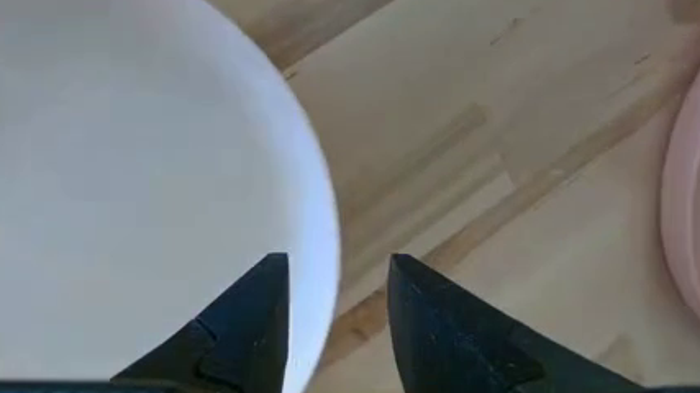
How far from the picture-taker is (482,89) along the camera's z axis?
20.3 centimetres

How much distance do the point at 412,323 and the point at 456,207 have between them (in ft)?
0.404

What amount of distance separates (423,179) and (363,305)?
0.053 metres

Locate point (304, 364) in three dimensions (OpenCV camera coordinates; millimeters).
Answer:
(-16, 56, 177)

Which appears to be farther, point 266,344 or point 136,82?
point 136,82

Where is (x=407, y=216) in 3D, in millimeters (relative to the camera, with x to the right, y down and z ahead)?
(21, 8, 203)

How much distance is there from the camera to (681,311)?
0.267 meters

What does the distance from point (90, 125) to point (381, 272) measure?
11.5 cm

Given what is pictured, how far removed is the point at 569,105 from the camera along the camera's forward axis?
8.62 inches

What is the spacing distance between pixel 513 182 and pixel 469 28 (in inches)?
2.48

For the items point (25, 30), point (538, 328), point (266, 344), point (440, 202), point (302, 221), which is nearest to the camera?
point (266, 344)

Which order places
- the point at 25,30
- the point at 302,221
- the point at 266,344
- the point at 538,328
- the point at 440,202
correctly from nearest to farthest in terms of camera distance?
the point at 266,344 → the point at 25,30 → the point at 302,221 → the point at 440,202 → the point at 538,328

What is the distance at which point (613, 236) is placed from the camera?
0.242m

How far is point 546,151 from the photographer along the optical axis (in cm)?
21.9

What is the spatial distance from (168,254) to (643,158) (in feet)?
0.656

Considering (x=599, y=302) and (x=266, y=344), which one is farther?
(x=599, y=302)

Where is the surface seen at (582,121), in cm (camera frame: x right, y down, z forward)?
(9.3, -3.0, 22.3)

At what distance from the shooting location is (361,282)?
201 mm

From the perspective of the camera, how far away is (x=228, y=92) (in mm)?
166

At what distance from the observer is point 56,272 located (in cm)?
16.1

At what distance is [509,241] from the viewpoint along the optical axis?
22.2 centimetres

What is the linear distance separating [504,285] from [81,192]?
0.545 ft

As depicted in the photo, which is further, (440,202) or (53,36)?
(440,202)
